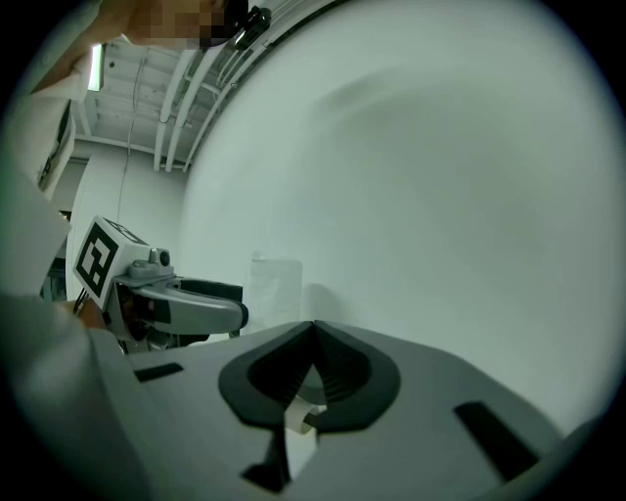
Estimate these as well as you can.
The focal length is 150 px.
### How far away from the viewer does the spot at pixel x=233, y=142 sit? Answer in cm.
Around 49 centimeters.

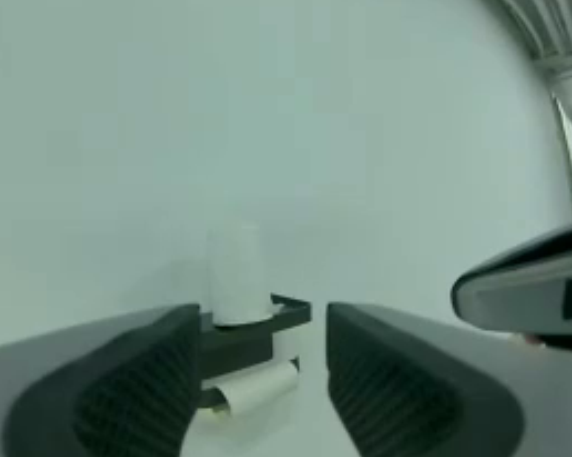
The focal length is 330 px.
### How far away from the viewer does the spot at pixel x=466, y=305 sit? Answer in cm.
Around 17 centimeters.

